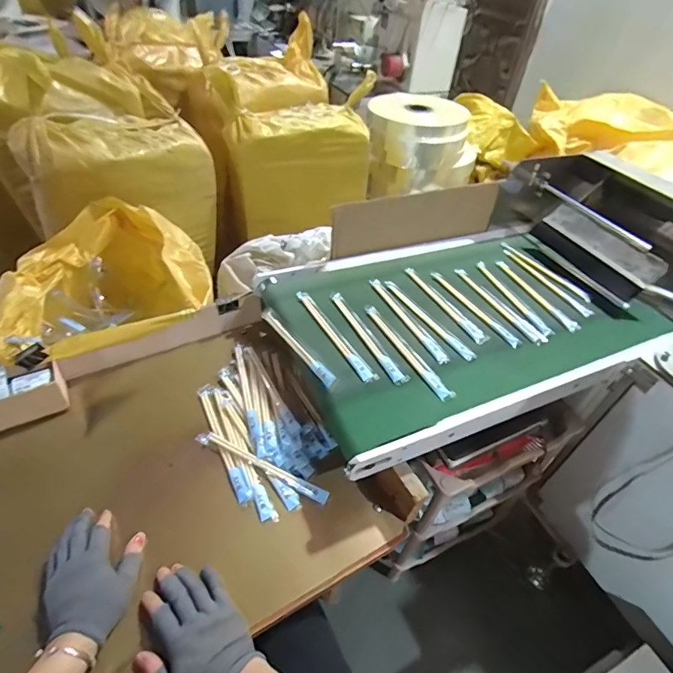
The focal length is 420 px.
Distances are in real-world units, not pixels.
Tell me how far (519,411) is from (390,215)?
444 millimetres

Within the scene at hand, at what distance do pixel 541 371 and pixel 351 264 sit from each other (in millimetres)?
398

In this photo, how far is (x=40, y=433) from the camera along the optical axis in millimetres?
658

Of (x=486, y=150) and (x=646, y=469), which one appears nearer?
(x=646, y=469)

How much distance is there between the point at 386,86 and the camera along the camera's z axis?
176.5 cm

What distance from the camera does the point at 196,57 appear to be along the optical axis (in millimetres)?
1342

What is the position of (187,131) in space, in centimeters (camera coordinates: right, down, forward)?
(-38.3, -52.6, 108.0)

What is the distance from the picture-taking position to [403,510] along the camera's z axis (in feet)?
1.94

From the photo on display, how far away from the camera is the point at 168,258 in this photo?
2.955 feet

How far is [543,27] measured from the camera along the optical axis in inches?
84.79

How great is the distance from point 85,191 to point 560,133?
1.73 m

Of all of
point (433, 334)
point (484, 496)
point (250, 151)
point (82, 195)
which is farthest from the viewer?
point (250, 151)

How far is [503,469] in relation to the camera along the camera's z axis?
74.0 cm

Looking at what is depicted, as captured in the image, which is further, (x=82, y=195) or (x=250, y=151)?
(x=250, y=151)

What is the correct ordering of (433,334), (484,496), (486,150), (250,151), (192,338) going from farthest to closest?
(486,150)
(250,151)
(484,496)
(192,338)
(433,334)

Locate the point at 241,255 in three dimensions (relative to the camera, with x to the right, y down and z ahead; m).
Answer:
(-0.253, -0.215, 1.118)

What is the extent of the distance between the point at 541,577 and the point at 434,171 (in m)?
1.39

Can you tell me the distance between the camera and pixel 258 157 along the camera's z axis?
1.15 meters

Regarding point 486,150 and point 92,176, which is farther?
point 486,150

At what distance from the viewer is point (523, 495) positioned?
3.445ft

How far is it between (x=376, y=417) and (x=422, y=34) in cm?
171.2

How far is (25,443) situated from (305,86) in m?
1.28

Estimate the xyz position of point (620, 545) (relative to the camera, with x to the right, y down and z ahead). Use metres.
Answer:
(0.551, 0.406, 0.815)
